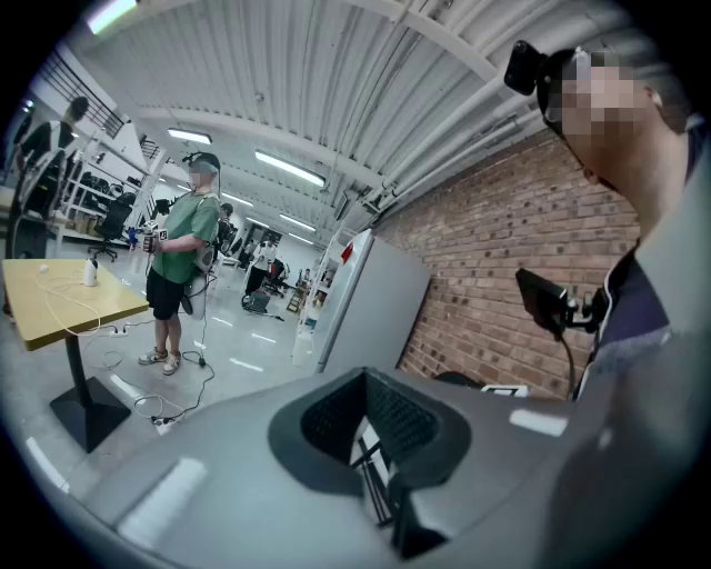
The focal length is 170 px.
<question>From the viewpoint of this shot, is the spot at pixel (302, 171) under 0.9 m away?
[A] No [B] Yes</question>
<answer>[A] No</answer>
<question>Work out how far the spot at pixel (269, 358) is from the camera's viewpoint.
[A] 6.34 m [B] 2.70 m [C] 1.77 m [D] 4.14 m</question>
<answer>[C] 1.77 m</answer>
<question>The spot at pixel (382, 222) is how far from the camera?
[A] 1.48 m [B] 2.87 m [C] 5.53 m</question>
<answer>[B] 2.87 m</answer>
<question>What is the depth value of the spot at pixel (446, 302)?
[A] 0.69 m [B] 1.42 m [C] 0.99 m</question>
<answer>[C] 0.99 m</answer>
<question>Measure the spot at pixel (382, 222) to the spot at pixel (446, 302), straight line.
[A] 2.24 m [B] 3.93 m</question>
<answer>[A] 2.24 m</answer>
<question>How far does the camera sit from the spot at pixel (369, 256)?
[A] 0.97 m [B] 1.99 m [C] 4.09 m</question>
<answer>[A] 0.97 m</answer>
<question>Give the depth of the spot at pixel (336, 305) relative to the camera.
[A] 1.60 m [B] 0.99 m [C] 0.61 m [D] 0.38 m</question>
<answer>[B] 0.99 m</answer>
<question>Checking: how far is the spot at pixel (377, 190) from my camera right now?
[A] 3.63 m [B] 2.10 m</question>
<answer>[B] 2.10 m</answer>
